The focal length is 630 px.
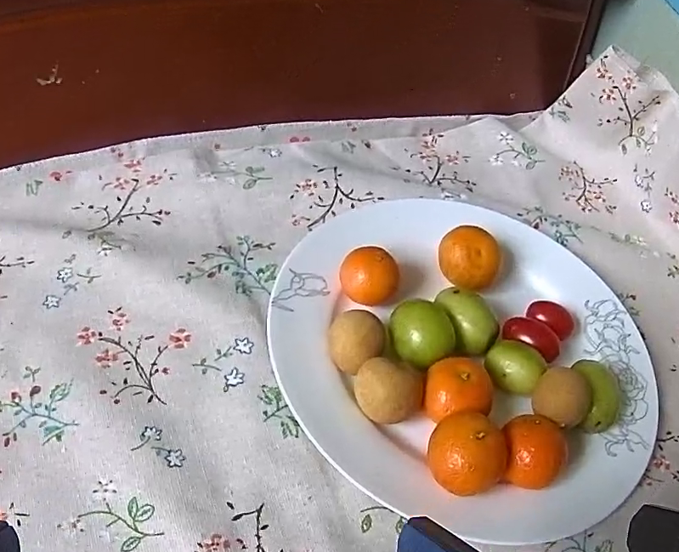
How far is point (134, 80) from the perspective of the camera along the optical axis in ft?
1.129

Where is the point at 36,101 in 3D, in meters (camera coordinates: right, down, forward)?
(-0.168, -0.107, 0.328)

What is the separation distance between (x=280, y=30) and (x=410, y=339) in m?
0.199

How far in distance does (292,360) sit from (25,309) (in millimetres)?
138

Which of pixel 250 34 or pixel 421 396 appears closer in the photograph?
pixel 421 396

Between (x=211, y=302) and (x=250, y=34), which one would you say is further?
(x=250, y=34)

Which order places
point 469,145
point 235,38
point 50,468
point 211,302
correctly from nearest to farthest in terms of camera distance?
point 50,468 < point 211,302 < point 235,38 < point 469,145

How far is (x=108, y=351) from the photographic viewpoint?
280mm

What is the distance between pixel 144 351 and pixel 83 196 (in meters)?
0.121

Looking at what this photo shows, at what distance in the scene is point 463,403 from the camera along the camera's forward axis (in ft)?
0.852

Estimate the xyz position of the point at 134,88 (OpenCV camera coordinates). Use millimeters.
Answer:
(-115, -113, 348)

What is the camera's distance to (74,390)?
259mm

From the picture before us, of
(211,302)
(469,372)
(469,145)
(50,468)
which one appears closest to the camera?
(50,468)

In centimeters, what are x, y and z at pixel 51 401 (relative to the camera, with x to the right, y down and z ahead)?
(-12.6, 5.4, 25.5)

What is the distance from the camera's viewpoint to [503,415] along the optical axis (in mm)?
282

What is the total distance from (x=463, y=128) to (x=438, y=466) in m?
0.282

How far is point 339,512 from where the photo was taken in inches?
9.60

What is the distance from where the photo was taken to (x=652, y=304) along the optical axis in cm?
37.0

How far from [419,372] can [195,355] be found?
0.335ft

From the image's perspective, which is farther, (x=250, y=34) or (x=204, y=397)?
(x=250, y=34)

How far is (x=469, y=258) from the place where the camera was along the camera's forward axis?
12.63 inches

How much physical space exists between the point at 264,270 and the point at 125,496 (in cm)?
14.1

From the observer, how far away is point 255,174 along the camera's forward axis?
36.9 centimetres
